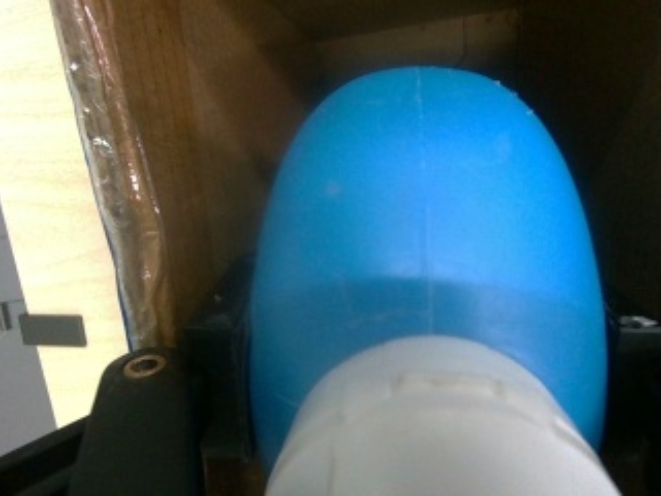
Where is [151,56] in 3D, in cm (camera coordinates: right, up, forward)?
(-2.4, 2.6, 6.3)

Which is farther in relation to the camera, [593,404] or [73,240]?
[73,240]

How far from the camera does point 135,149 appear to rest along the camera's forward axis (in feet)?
0.19

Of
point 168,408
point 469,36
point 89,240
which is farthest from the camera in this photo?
point 89,240

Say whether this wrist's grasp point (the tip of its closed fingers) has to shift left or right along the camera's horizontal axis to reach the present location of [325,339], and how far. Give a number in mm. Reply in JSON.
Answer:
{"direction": "left", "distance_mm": 18}

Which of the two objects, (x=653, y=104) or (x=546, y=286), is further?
(x=653, y=104)

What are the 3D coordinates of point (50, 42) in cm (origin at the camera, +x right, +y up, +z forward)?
(-15.0, 11.1, 24.7)

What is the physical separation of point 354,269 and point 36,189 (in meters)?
0.27

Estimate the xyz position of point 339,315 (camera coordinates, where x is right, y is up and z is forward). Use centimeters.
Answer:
(0.2, -1.0, 7.0)

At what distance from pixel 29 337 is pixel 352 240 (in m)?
0.30

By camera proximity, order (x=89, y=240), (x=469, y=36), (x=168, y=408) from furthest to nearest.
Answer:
(x=89, y=240) → (x=469, y=36) → (x=168, y=408)

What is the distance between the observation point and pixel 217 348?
2.92 inches

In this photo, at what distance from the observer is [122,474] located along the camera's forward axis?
0.05m

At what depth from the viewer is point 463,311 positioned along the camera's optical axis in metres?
0.07

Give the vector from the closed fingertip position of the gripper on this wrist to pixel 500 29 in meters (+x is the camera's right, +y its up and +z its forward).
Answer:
(0.060, 0.105, 0.085)

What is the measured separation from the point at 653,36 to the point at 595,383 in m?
0.07

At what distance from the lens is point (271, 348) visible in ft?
0.25

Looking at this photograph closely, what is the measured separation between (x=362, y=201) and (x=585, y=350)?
0.04m

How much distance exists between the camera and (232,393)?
0.08 m

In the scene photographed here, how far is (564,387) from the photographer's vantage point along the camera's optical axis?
67mm

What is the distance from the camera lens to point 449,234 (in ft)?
0.22

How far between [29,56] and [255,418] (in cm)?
26.6

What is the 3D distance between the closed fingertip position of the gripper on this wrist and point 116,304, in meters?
0.22

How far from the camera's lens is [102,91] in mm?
65

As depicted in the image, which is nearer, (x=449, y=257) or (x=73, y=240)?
(x=449, y=257)

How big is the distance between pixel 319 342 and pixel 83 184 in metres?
0.24

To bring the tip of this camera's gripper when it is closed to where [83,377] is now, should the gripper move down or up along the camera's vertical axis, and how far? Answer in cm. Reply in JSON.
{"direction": "down", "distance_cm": 7.6}
